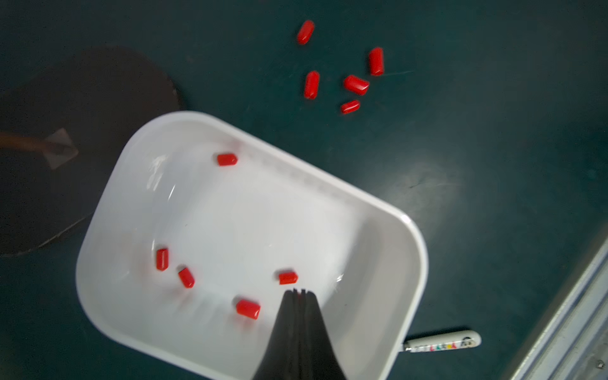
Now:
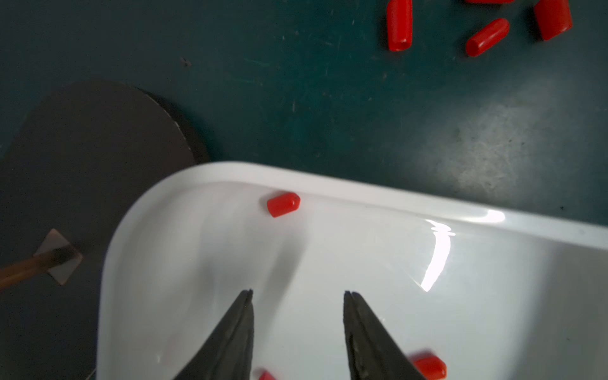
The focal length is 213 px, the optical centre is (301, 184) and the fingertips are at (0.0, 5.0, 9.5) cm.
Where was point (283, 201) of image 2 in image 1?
[227, 158]
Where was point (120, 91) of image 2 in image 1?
[143, 61]
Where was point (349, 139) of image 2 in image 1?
[274, 135]
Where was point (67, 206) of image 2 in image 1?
[79, 118]
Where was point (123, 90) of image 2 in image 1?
[146, 61]
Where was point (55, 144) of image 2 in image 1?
[83, 76]
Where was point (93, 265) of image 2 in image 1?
[84, 164]
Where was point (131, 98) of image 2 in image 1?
[150, 67]
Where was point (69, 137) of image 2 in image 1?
[95, 76]
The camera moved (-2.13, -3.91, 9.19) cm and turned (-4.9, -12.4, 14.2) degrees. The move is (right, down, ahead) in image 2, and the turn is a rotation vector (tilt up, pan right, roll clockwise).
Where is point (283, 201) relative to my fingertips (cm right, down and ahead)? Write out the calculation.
Same point in image 1: (227, 158)
Lens distortion: small
Corrected for the turn = (227, 158) rotated by (4.9, 12.4, -14.2) degrees = (269, 154)
Disparity in y = 154 − 201 = -47 px
Pixels from centre = 154 − 184 = -30 px
Depth = (focal length × move down − pixels from centre × move ahead) ÷ disparity = (213 × (-3.91) − (-30) × 9.19) ÷ (-47) = (-832.83 − (-275.7)) ÷ (-47) = -557.13 ÷ (-47) = 11.9 cm
Right of the camera = (x − centre x) × depth ÷ focal length = (283 − 301) × 11.9 ÷ 213 = -1.0 cm
Down from the camera = (y − centre y) × depth ÷ focal length = (201 − 184) × 11.9 ÷ 213 = 0.9 cm
Offset = (right, down, depth) − fingertips = (-1.0, 0.9, 11.9) − (0.0, 5.0, 9.5) = (-1.0, -4.1, 2.4) cm
Between the fingers? no
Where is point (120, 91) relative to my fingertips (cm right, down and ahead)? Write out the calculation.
Same point in image 1: (143, 61)
Lens distortion: small
Corrected for the turn = (143, 61) rotated by (4.9, 12.4, -14.2) degrees = (177, 89)
Disparity in x = 177 − 120 = 57 px
Pixels from centre = 177 − 301 = -124 px
Depth = (focal length × move right − pixels from centre × move ahead) ÷ disparity = (213 × (-2.13) − (-124) × 9.19) ÷ 57 = (-453.69 − (-1139.56)) ÷ 57 = 685.87 ÷ 57 = 12.0 cm
Right of the camera ≈ -10.2 cm
Down from the camera ≈ -5.0 cm
Offset = (right, down, depth) − fingertips = (-10.2, -5.0, 12.0) − (0.0, 5.0, 9.5) = (-10.2, -10.0, 2.5) cm
Between the fingers? no
